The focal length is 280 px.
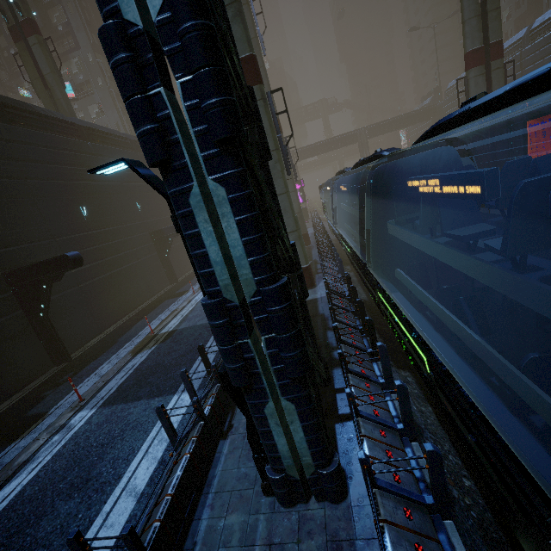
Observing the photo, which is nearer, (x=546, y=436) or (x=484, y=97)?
(x=546, y=436)

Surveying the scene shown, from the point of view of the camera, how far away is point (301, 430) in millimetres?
3977

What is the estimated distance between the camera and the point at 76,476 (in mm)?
6355

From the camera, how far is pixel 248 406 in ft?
13.3

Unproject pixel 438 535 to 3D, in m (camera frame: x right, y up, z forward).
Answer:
(2.06, -3.28, 3.47)

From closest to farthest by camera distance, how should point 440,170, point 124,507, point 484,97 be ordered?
point 484,97 → point 124,507 → point 440,170

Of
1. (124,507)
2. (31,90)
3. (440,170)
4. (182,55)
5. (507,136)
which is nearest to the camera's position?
(182,55)

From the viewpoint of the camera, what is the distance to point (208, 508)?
4.80 meters

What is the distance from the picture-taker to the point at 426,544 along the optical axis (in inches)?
127

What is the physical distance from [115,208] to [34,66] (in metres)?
13.3

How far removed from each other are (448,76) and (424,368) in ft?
309

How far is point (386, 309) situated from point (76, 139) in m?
22.8

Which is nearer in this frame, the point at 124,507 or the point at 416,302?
the point at 124,507

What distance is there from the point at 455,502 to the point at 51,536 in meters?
7.12

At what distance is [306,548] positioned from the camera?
12.7ft

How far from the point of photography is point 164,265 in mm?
24375

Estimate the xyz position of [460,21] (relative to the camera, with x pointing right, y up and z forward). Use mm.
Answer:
(36574, 50215, 54562)

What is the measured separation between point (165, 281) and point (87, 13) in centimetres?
4369

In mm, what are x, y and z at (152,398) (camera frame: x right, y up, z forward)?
(-3789, -3789, 8508)

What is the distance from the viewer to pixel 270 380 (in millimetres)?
4016

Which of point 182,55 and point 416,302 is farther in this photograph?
point 416,302

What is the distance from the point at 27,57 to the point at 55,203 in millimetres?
15428

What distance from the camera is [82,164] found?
18250mm
